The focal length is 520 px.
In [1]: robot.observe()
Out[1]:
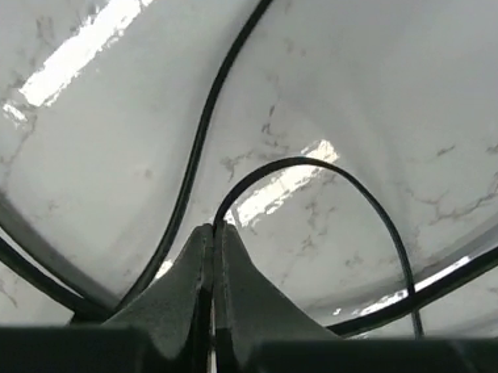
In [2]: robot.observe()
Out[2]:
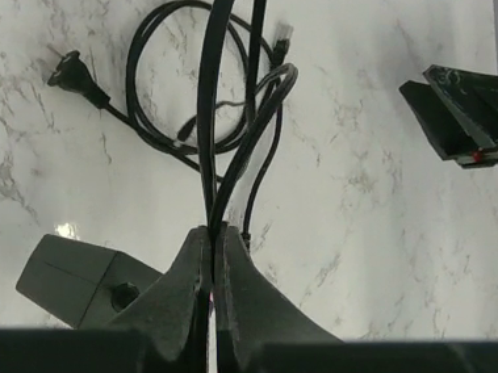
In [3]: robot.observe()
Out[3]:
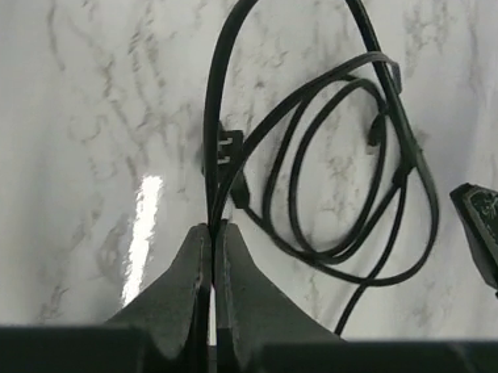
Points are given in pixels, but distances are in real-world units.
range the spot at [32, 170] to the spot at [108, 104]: 0.044 m
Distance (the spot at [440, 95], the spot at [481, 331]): 0.307 m
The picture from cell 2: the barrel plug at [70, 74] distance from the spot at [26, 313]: 0.167 m
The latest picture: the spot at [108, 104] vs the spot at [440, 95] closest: the spot at [108, 104]
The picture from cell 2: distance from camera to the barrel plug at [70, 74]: 0.339 m
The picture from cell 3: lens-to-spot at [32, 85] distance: 0.200 m
